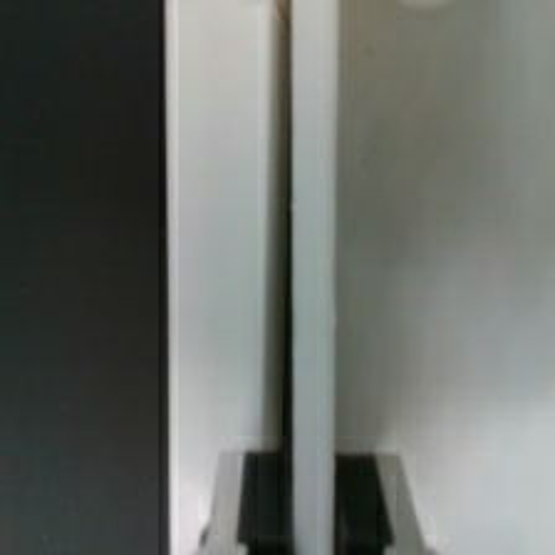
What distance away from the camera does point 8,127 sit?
11.6 centimetres

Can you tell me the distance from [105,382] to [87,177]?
3.6 centimetres

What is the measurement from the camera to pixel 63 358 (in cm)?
12.3

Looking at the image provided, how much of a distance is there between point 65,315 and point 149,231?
32mm

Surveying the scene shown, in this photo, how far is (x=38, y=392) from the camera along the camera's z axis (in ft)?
0.41

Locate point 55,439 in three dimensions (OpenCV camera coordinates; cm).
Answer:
(-7.3, 3.0, 12.7)

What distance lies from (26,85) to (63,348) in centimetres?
4.5

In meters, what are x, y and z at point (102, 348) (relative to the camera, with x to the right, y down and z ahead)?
(-0.055, 0.013, 0.120)

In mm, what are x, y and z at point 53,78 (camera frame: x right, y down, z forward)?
(-66, -32, 113)

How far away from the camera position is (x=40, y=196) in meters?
0.12

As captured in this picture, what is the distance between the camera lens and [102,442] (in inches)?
4.91

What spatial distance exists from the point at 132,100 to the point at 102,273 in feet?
0.10

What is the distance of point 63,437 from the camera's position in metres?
0.13

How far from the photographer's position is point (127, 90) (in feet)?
0.36

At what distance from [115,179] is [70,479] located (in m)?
0.06

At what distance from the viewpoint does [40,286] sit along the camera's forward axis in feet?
0.40

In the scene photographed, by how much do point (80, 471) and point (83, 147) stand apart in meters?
0.06

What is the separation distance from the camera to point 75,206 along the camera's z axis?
11.6 centimetres
